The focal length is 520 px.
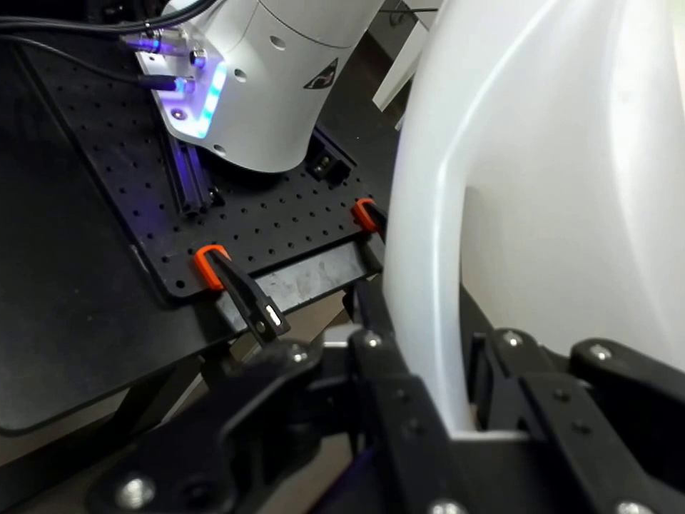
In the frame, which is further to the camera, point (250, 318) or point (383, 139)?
point (383, 139)

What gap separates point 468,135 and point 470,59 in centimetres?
2.4

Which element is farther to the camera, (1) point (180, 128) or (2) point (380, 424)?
(1) point (180, 128)

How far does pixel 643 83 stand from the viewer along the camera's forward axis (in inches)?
7.18

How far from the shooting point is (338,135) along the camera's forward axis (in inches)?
26.08

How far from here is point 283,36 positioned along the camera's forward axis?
42.6cm

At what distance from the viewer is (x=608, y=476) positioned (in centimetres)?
7.7

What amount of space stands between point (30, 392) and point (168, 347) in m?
0.102

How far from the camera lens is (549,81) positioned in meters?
0.175

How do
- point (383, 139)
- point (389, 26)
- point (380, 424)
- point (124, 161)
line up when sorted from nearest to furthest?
point (380, 424) → point (124, 161) → point (383, 139) → point (389, 26)

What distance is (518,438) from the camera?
0.097 metres

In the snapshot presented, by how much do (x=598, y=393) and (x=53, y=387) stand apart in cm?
35.8

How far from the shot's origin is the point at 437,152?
15.6 centimetres

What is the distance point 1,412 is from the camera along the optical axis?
334mm

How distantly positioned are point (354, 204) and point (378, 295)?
0.439 m

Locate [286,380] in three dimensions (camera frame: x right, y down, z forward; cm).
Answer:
(-1.2, 2.6, 10.9)

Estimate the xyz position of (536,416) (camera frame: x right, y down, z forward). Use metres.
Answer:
(0.034, 0.028, 0.095)

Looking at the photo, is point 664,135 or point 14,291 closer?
point 664,135

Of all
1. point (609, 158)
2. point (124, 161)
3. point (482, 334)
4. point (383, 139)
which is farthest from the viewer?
point (383, 139)

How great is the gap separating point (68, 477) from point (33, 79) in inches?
30.35

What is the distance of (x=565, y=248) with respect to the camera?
181 mm

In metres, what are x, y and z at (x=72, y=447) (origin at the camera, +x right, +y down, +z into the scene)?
(-0.508, 0.358, 0.957)

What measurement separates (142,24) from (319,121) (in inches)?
9.58
